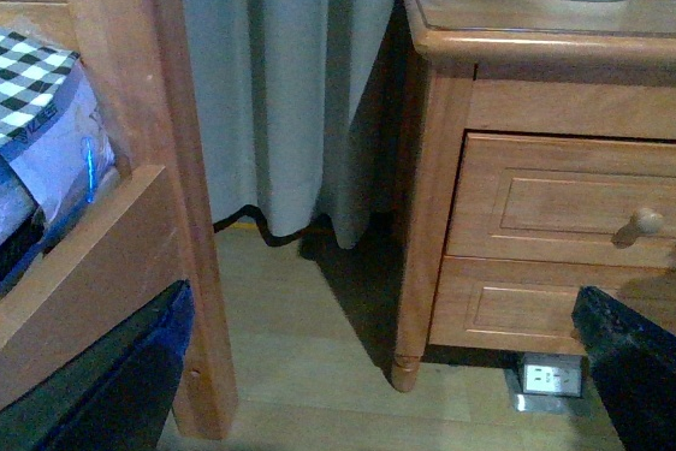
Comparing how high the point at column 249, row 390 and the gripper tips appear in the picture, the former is lower.
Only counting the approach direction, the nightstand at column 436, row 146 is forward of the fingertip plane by 33.1 cm.
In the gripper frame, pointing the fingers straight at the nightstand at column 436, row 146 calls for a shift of 8.1 cm right and 10.7 cm down.
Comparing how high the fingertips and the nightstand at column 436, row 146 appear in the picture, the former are lower.
